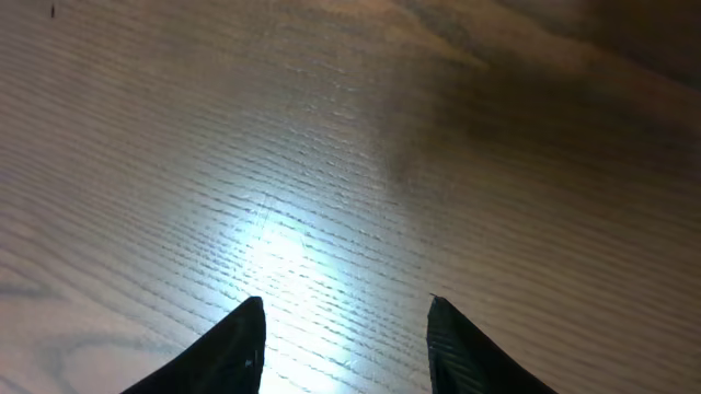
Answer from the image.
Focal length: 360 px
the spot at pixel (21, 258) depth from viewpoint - 19.5 centimeters.
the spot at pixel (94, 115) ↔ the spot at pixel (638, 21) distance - 23.8 centimeters.
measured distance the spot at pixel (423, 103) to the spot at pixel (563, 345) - 12.5 centimeters.
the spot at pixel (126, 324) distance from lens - 19.2 centimeters.
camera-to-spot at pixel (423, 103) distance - 14.9 centimeters.
